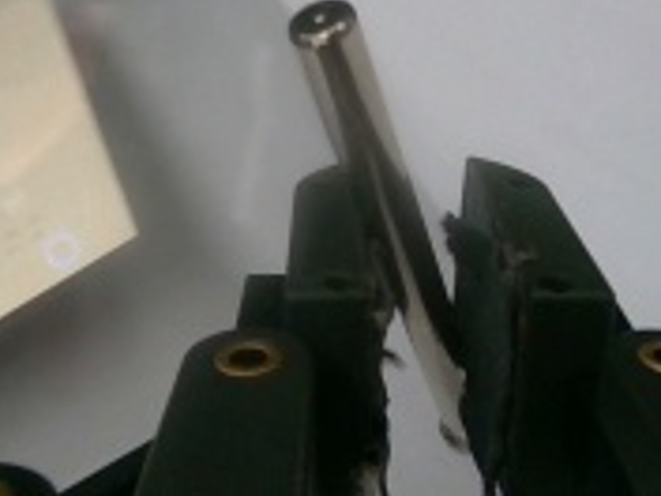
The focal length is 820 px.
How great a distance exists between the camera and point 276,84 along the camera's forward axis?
0.272 m

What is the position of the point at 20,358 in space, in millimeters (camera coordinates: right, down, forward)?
(-84, 30, 222)

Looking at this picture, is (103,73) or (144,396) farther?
(103,73)

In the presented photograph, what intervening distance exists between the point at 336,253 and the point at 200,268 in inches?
5.85

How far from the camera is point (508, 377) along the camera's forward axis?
0.079 metres

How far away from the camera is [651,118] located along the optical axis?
22.8 centimetres

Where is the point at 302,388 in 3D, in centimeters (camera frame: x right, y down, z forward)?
(-0.2, 1.2, 6.9)

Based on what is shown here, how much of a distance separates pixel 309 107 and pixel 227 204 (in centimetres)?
4.5

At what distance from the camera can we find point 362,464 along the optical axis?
0.268ft

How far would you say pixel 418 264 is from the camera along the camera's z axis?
95 millimetres

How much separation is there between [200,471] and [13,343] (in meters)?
0.184

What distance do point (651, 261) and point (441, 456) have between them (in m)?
0.071

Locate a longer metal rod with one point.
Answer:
(377, 148)

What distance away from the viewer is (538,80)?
0.247 m

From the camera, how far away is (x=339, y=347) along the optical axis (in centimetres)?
7.8

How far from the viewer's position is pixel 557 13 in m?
0.266

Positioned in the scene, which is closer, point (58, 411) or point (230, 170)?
point (58, 411)
